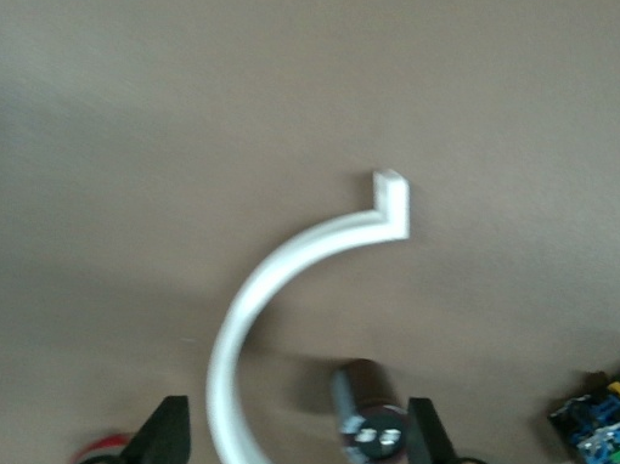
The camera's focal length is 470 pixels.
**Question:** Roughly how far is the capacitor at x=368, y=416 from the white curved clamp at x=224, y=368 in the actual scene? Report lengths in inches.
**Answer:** 2.5

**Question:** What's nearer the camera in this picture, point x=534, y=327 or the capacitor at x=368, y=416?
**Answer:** capacitor at x=368, y=416

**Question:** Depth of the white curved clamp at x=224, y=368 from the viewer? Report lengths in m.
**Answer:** 0.197

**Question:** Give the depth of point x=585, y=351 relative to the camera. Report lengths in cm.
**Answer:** 22.9

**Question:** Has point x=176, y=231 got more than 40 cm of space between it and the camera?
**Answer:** No

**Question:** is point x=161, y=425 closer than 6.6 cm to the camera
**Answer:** No

